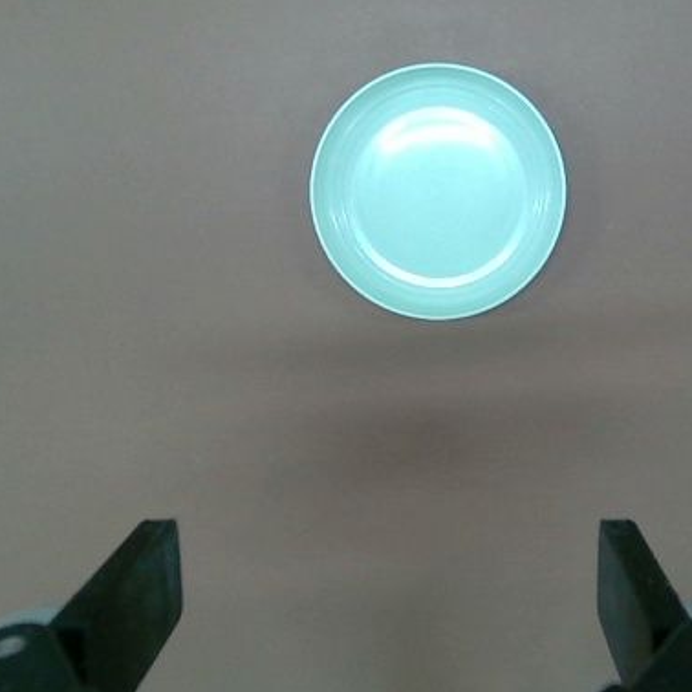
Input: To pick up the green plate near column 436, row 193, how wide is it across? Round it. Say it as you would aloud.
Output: eight inches
